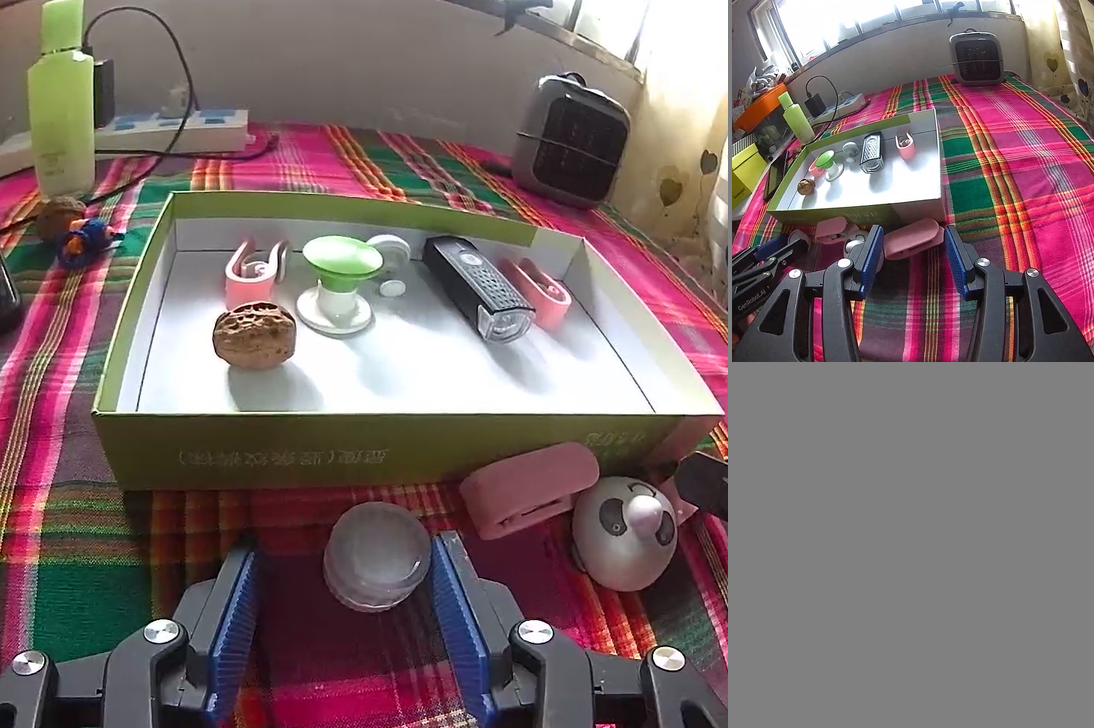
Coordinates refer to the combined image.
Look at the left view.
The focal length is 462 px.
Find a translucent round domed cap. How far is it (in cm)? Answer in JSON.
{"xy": [378, 565], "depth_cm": 11.4}
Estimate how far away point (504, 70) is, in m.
0.469
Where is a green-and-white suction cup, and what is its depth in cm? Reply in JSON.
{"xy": [339, 285], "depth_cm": 18.0}
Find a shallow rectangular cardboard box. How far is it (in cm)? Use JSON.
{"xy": [384, 449], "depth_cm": 13.1}
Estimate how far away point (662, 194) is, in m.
0.541
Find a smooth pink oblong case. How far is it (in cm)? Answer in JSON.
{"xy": [529, 491], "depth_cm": 13.1}
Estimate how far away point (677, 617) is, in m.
0.129
